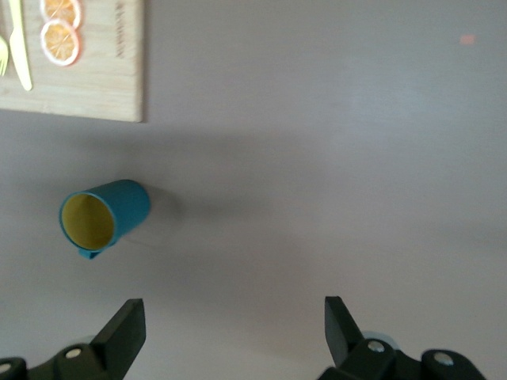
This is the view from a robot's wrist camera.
Query: How long is the cup from one end to the other?
Result: 120 millimetres
Query: The cup width?
Result: 71 millimetres
Query: The cup at (99,214) to the cutting board at (101,87), how far?
Result: 181 millimetres
Query: What distance is the cup from the camera at?
Result: 447 millimetres
Query: Give the depth of the cutting board relative to the camera.
Result: 429 millimetres
